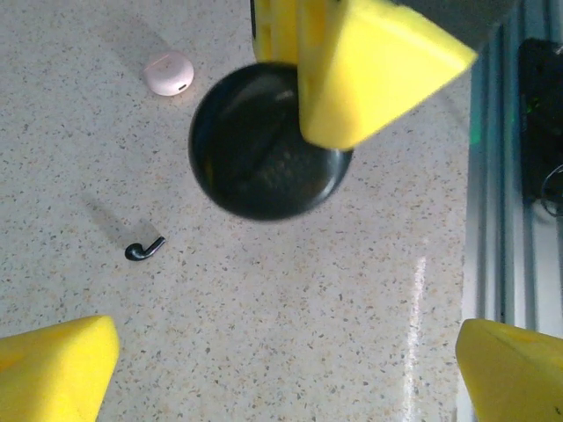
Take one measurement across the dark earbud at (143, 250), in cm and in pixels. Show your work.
Real size ≈ 2.9 cm
Endpoints: (125, 255), (161, 246)
Size in pixels = √((161 − 125)² + (255 − 246)²) = 37 px
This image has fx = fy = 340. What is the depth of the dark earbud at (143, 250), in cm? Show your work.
Depth = focal length × real size / size in pixels = 340 × 2.9 / 37 = 26.6 cm
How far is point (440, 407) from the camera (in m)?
0.248
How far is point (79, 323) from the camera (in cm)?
8.2
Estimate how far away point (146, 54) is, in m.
0.361
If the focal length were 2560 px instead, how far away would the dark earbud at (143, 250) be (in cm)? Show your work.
Depth = focal length × real size / size in pixels = 2560 × 2.9 / 37 = 200.6 cm
